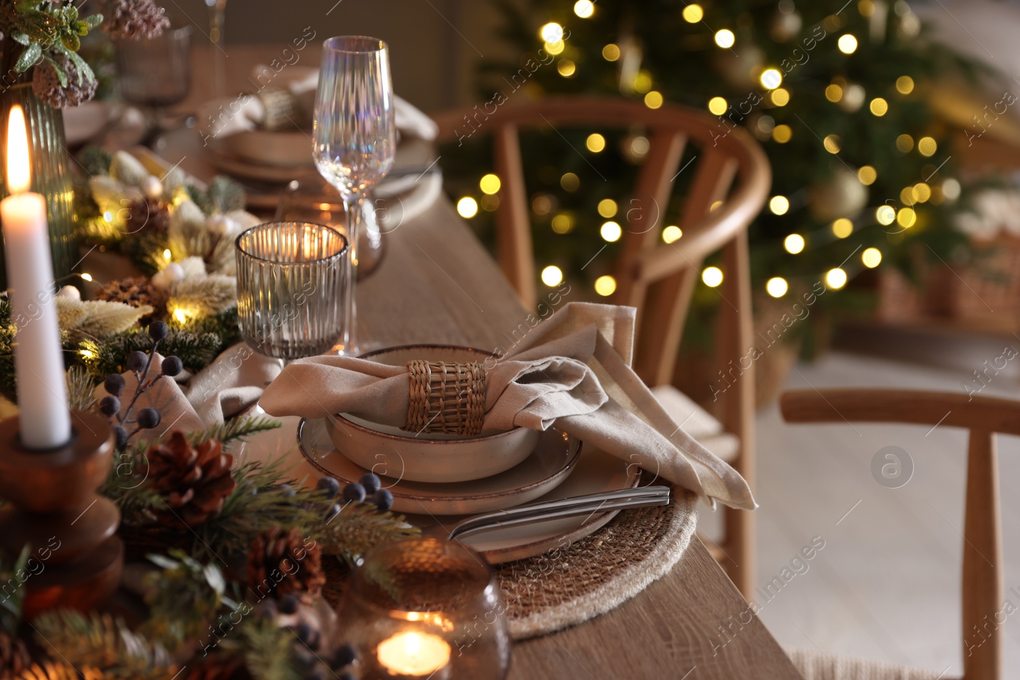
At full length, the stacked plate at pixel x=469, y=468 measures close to 24.5 cm.
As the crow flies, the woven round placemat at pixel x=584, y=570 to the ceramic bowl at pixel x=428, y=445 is 14.8 cm.
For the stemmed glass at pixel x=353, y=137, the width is 7.0 cm.
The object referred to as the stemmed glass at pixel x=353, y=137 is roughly 28.1 cm long.
